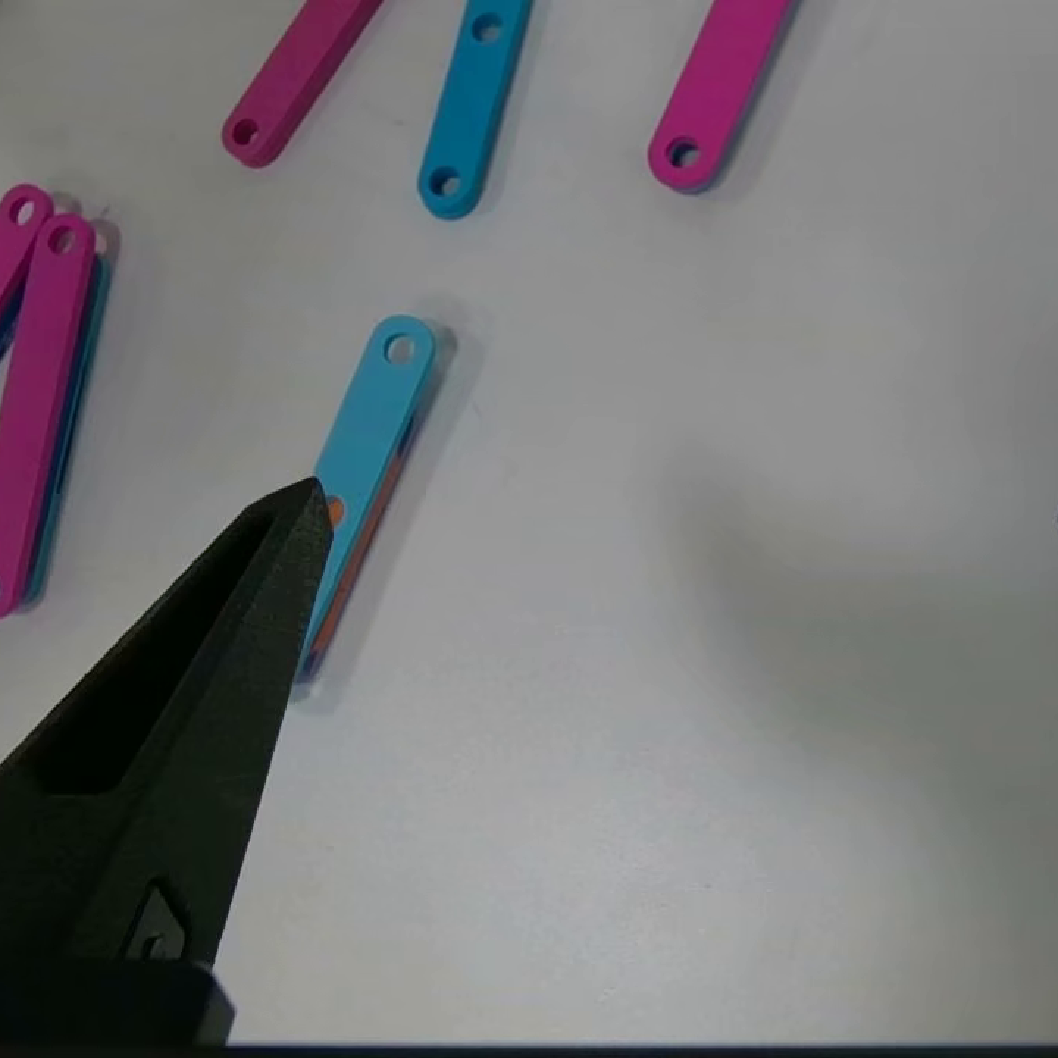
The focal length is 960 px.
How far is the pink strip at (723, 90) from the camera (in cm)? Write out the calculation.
True size ≈ 2.1 cm
Edges: (682, 73), (750, 102)
Size in pixels = √((750 − 682)² + (102 − 73)²) = 74 px
Depth = focal length × true size / size in pixels = 960 × 2.1 / 74 = 27.2 cm
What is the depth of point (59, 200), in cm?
31.9
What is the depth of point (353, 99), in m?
0.301
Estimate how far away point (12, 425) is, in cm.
29.4
